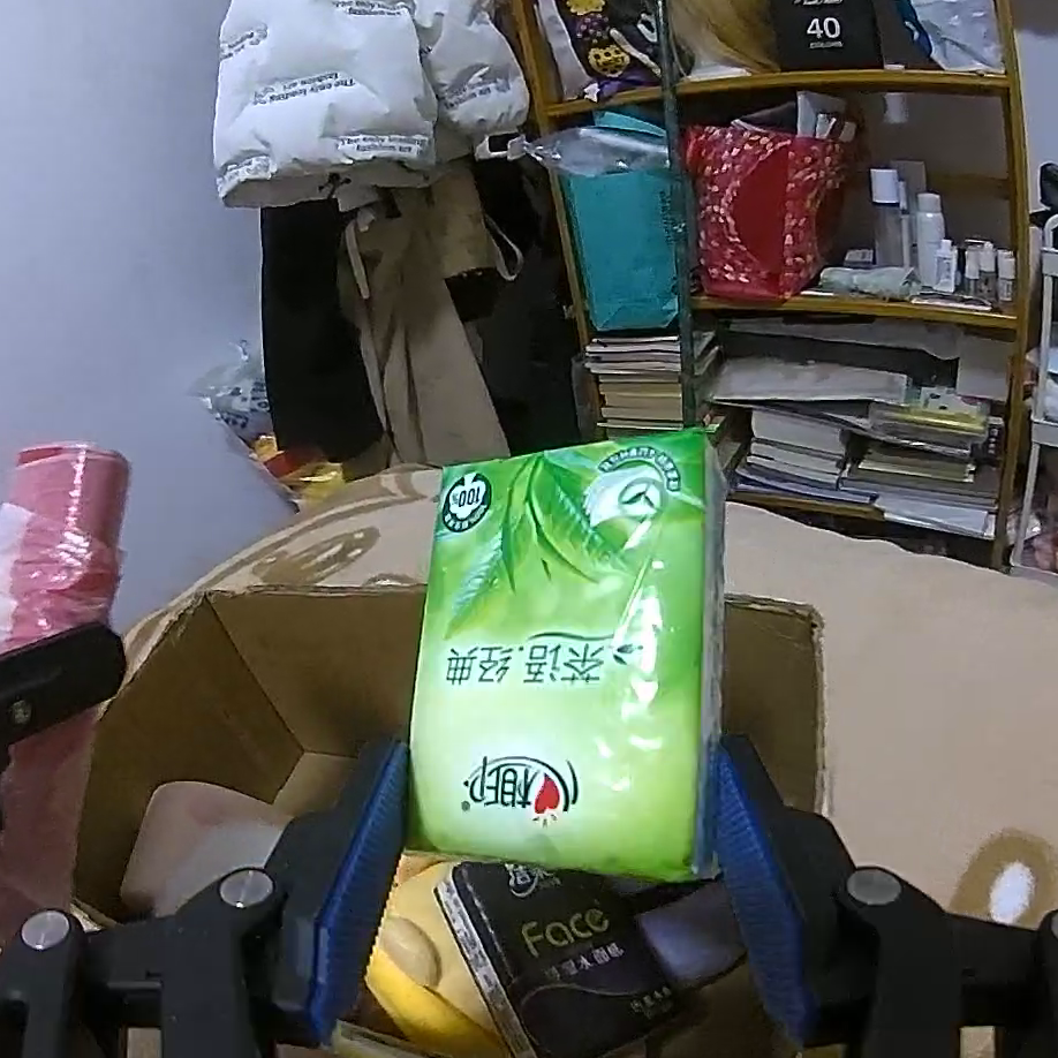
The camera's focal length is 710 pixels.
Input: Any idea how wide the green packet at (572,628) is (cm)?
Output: Approximately 5.0 centimetres
